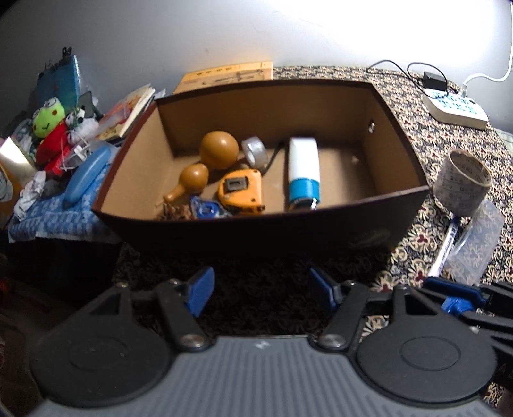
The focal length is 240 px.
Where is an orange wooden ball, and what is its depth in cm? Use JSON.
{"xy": [220, 147], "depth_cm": 31.0}
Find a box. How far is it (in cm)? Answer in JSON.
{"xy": [373, 178], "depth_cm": 30.7}
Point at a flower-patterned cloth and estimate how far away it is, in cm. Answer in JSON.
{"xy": [259, 296], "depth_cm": 24.4}
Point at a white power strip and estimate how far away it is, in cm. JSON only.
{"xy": [453, 109], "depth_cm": 35.1}
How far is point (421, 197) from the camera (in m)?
0.164
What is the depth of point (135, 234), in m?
0.217
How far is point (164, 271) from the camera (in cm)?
27.1
